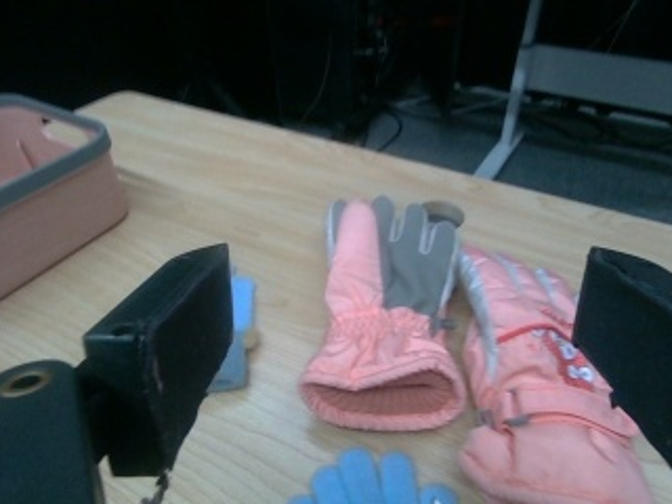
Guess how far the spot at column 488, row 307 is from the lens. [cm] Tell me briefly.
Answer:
About 28.8 centimetres from the camera.
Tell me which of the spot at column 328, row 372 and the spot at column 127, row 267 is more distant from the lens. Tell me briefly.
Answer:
My answer is the spot at column 127, row 267.
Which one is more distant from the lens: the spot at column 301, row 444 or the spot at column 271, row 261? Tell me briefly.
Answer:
I think the spot at column 271, row 261.
